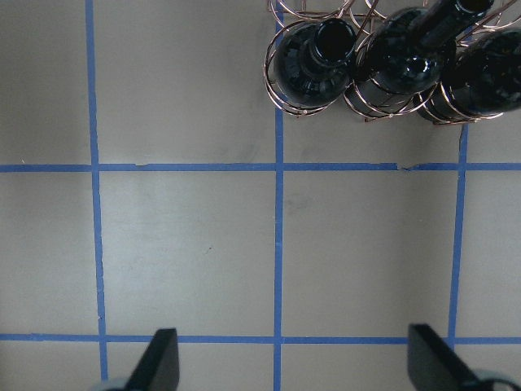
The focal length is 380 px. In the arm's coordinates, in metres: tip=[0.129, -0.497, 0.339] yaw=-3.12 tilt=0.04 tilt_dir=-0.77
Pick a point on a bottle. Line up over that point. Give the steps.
Bottle: at (408, 54)
Where the gripper would land: (279, 222)
Offset right in the picture ≈ 0.104 m
Offset up in the picture ≈ 0.161 m
Picture right, in the arm's axes = (cos(yaw), sin(yaw)) = (cos(-3.12), sin(-3.12)) = (-1.000, -0.022)
Picture up, in the arm's axes = (-sin(yaw), cos(yaw)) = (0.022, -1.000)
Move = offset right × picture right + offset up × picture up = 0.104 × (-1.000, -0.022) + 0.161 × (0.022, -1.000) = (-0.100, -0.163) m
Target = tip + move = (0.129, -0.497) + (-0.100, -0.163) = (0.029, -0.660) m
Length of the move = √((-0.100)² + (-0.163)²) = 0.191 m
Lined up before moving (within 0.02 m)? 0.191 ≥ 0.02, so no
